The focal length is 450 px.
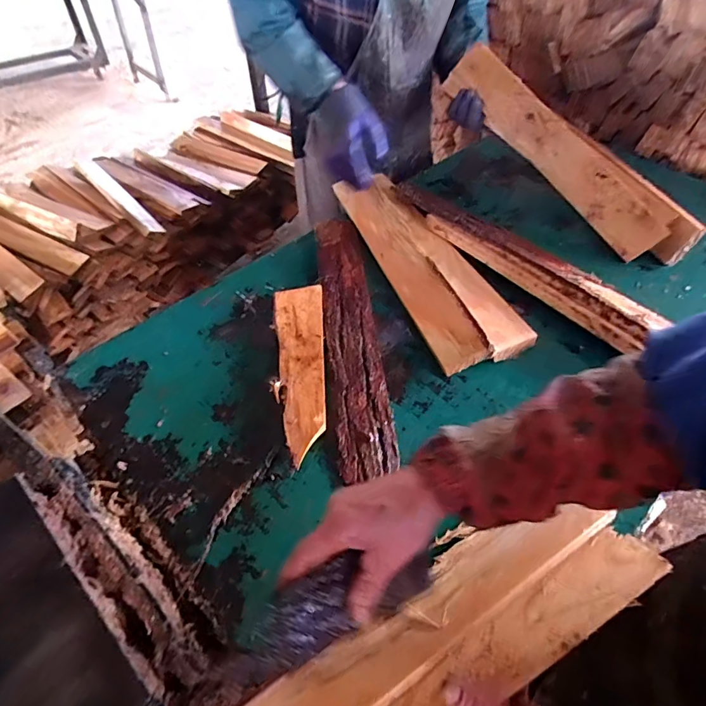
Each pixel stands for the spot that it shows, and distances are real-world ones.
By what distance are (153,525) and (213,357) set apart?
0.761ft

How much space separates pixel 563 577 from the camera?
43.6 centimetres

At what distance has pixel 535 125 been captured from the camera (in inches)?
30.74

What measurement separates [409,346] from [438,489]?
31.3cm

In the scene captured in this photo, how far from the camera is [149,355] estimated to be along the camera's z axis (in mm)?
641

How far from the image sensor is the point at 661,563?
42.6 cm

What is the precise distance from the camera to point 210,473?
1.726 ft

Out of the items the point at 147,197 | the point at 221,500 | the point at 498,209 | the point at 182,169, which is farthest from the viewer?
the point at 182,169

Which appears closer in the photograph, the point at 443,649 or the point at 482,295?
the point at 443,649

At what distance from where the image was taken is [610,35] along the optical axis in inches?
39.74

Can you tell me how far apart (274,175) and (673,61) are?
4.146 feet

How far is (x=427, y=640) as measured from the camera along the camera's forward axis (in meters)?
0.399

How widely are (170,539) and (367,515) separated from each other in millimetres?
256

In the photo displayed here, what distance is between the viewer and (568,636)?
0.393 m

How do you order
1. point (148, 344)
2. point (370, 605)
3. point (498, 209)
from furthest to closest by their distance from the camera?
point (498, 209)
point (148, 344)
point (370, 605)

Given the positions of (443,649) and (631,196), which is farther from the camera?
(631,196)

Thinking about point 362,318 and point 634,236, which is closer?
point 362,318

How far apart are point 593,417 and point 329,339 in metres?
0.366

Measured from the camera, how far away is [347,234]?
77.9 centimetres

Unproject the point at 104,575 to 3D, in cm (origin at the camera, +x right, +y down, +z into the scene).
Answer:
(-25.0, 22.3, 45.0)

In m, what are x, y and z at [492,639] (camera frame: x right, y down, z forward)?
(0.124, 0.256, 0.400)

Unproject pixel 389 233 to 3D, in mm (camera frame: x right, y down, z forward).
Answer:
(61, -201, 754)

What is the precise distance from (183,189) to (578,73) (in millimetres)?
1198
